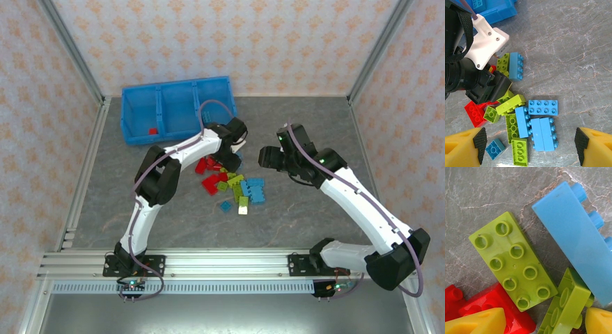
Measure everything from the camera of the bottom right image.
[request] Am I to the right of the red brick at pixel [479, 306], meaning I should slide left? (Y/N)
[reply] Y
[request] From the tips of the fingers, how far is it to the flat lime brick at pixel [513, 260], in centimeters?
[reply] approximately 3.9 cm
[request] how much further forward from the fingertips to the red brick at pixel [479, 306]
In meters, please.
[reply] approximately 0.007 m
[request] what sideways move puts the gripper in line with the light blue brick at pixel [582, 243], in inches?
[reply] right 0.7 in
